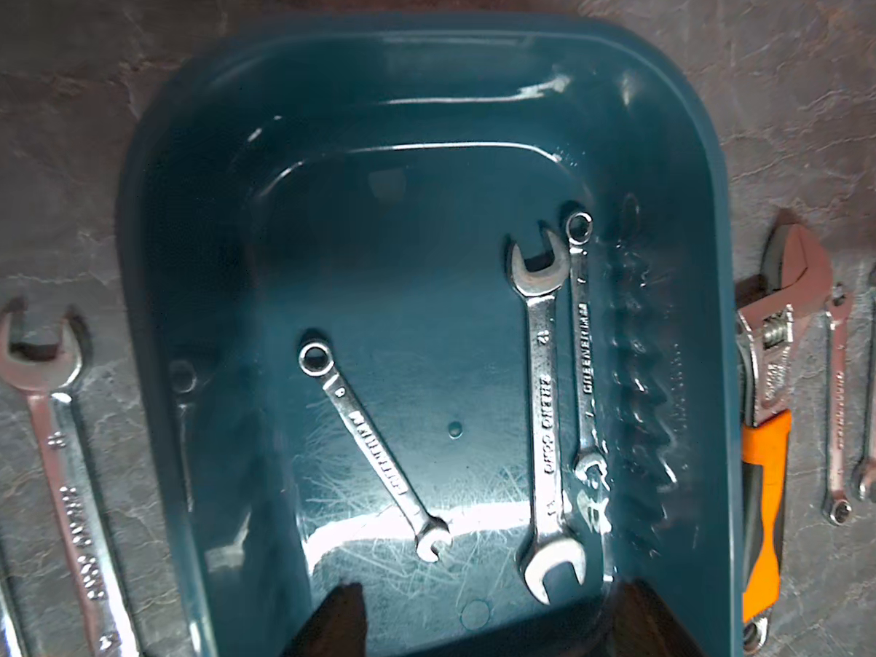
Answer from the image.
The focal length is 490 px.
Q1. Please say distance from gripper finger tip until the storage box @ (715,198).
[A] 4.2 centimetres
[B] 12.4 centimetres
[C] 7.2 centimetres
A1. [B]

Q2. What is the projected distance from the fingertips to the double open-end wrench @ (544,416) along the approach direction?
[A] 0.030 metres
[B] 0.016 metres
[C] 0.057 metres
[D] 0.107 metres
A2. [D]

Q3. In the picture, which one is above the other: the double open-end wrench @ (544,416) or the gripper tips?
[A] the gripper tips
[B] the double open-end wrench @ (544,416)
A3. [B]

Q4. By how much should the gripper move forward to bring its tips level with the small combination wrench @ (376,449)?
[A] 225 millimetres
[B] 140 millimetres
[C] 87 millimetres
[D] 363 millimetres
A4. [C]

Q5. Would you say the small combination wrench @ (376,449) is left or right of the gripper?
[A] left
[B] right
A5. [A]

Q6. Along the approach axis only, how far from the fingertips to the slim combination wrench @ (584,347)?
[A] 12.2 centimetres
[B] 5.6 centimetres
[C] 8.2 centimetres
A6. [A]

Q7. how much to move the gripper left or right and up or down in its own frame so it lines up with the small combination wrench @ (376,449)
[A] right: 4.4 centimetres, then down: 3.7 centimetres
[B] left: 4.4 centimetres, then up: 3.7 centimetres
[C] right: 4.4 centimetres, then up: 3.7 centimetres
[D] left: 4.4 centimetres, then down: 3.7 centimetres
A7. [D]

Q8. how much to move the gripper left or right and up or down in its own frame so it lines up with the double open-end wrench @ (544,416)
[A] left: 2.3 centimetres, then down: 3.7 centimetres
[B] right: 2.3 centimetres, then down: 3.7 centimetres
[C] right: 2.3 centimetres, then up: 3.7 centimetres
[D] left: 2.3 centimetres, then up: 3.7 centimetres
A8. [B]

